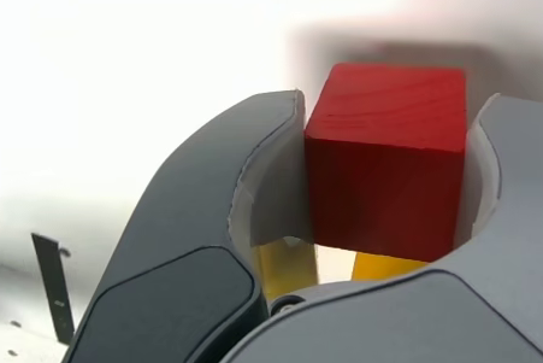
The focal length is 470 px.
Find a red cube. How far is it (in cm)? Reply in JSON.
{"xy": [389, 156], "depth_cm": 11.3}
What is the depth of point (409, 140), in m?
0.113
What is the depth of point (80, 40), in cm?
21.1
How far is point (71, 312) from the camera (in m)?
0.366
